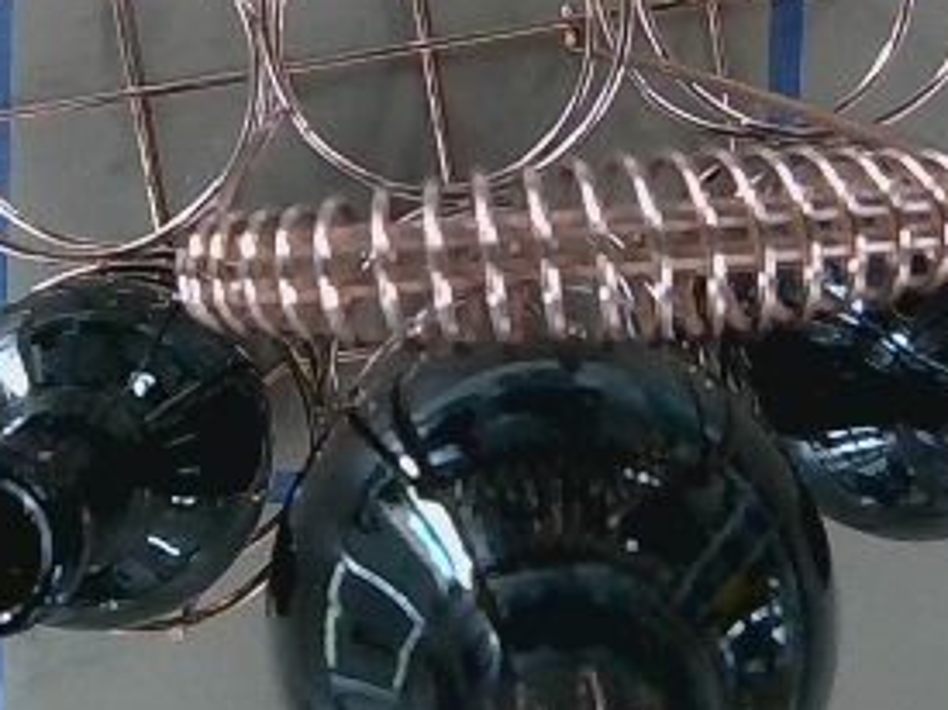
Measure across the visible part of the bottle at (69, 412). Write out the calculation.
Physical size ≈ 6.9 cm
Opposite edges: (58, 283), (88, 626)
Apparent size = sqrt((88 - 58)^2 + (626 - 283)^2) = 344 px
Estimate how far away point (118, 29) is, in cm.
47.2
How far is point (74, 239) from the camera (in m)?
0.48
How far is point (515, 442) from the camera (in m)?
0.20
